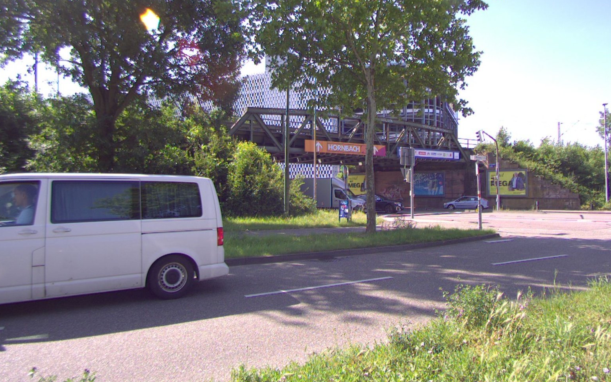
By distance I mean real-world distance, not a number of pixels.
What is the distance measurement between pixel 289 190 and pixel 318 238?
1137 centimetres

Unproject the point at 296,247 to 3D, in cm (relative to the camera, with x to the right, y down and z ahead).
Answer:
(-24, 144, 1025)

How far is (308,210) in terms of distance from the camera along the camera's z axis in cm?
2434

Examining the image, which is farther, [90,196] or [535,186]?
[535,186]

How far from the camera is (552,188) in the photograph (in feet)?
132

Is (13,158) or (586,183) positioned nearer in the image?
(13,158)

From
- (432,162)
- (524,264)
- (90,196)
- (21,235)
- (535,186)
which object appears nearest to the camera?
(21,235)

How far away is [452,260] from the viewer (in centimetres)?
913

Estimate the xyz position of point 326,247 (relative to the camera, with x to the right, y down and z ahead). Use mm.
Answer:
(588, 1463, 10606)

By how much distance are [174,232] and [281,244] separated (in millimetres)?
5099

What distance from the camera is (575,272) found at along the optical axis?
7.35m

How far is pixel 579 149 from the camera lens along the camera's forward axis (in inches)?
1772

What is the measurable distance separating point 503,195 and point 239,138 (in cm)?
2998

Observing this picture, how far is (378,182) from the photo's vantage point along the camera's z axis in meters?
48.3

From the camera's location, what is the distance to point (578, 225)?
19.6m

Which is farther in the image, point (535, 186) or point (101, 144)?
point (535, 186)

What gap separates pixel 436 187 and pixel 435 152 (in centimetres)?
512

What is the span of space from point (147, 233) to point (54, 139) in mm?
14890

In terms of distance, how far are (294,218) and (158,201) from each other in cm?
1410

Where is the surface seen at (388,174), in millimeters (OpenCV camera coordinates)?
(10252, -1969, 47788)

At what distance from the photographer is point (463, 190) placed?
4395 cm

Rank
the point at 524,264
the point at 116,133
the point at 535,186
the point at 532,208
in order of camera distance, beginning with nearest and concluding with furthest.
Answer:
the point at 524,264
the point at 116,133
the point at 532,208
the point at 535,186

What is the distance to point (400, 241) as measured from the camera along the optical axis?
39.2 feet
